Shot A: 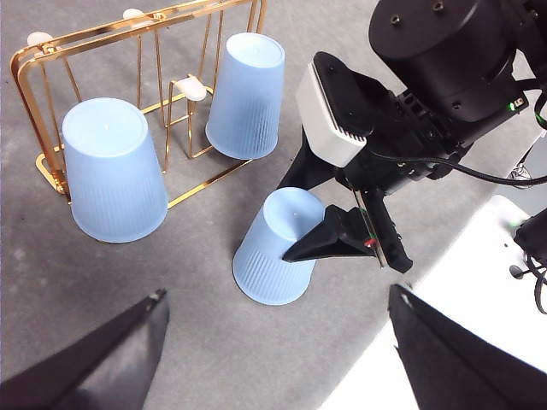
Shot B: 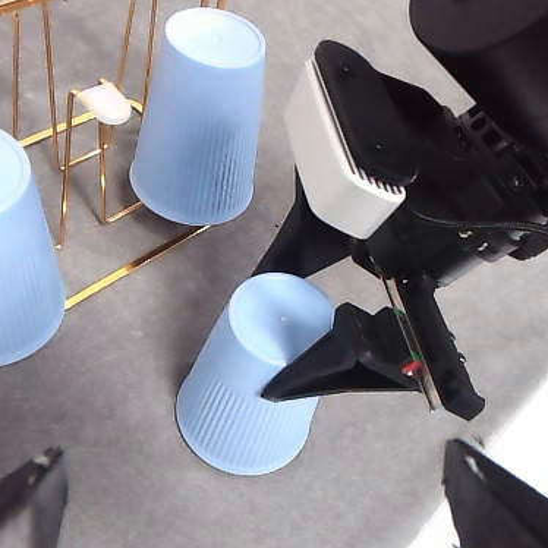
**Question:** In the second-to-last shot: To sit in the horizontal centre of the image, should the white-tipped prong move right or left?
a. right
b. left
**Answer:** a. right

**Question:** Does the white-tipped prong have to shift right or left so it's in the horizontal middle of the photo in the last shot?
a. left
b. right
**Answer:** b. right

